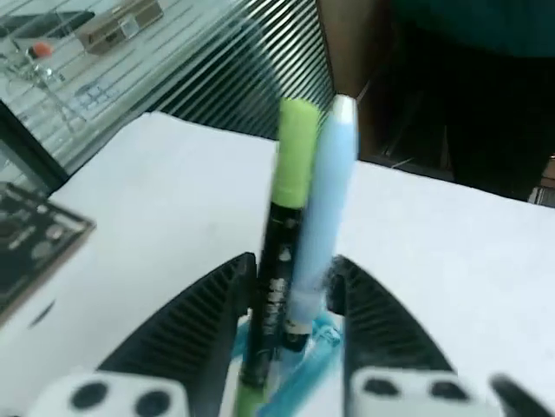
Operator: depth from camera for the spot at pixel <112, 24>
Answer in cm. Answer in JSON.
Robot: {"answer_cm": 73.1}
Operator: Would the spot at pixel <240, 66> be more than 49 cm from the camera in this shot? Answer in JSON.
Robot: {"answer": true}
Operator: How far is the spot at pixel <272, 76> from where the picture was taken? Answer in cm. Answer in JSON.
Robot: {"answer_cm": 110.6}
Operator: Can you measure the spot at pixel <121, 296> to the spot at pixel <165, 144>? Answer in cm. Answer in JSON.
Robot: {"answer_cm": 26.4}
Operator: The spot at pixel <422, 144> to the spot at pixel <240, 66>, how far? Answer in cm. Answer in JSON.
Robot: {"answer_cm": 99.4}
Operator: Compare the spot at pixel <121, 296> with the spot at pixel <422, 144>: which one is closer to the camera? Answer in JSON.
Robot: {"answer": "spot at pixel <121, 296>"}
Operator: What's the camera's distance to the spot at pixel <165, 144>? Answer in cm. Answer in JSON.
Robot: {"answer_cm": 61.7}
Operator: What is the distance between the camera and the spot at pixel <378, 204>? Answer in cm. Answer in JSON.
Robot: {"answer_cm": 45.6}
